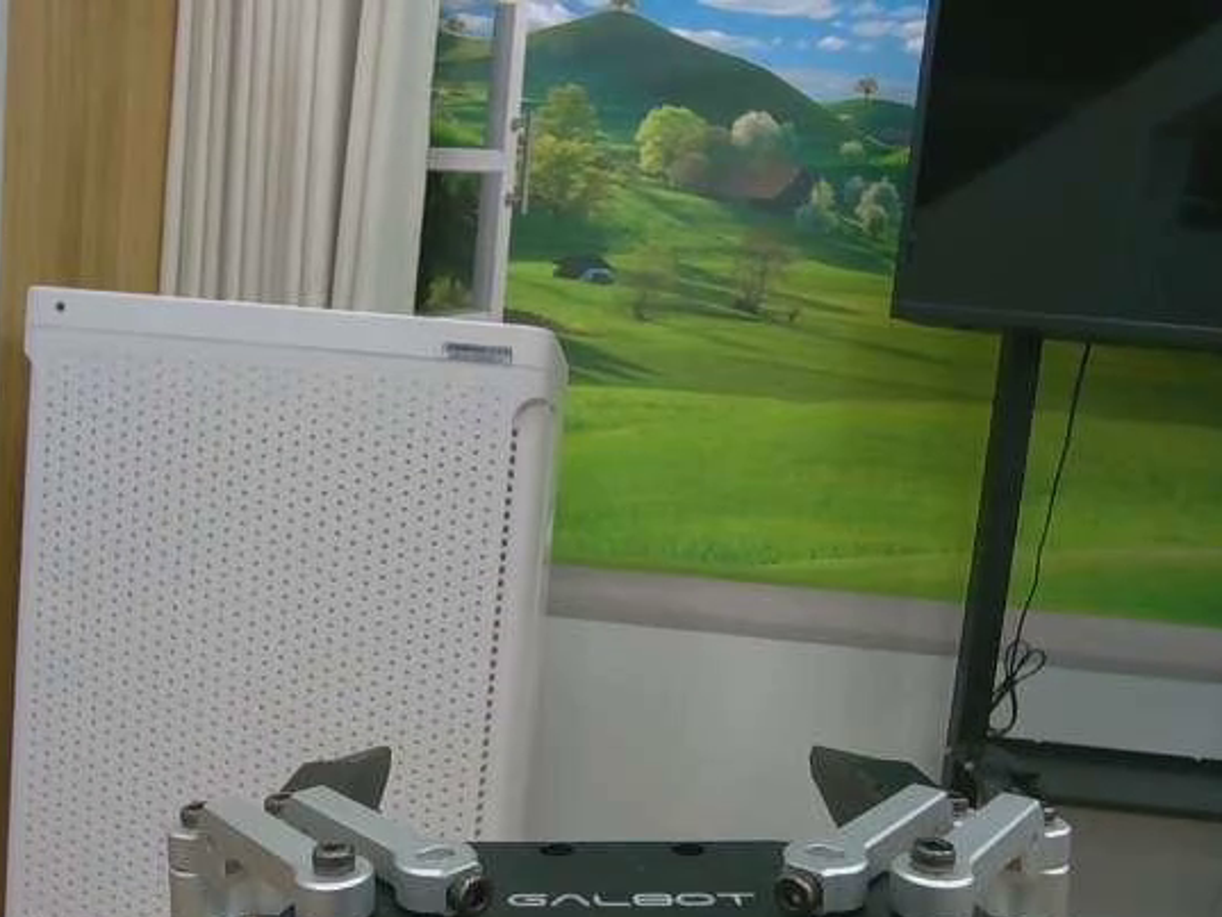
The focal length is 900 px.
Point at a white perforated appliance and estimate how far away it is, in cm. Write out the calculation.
Pixel: (287, 529)
Edge pixels: (16, 689), (532, 709)
Span in pixels = √((532 − 16)² + (709 − 689)²) = 516 px
Real span ≈ 56.2 cm
Depth = focal length × real span ÷ span in pixels = 900 × 56.2 ÷ 516 = 98.0 cm
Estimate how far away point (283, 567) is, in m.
0.927
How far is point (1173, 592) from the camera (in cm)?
133.2
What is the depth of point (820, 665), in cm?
139.5
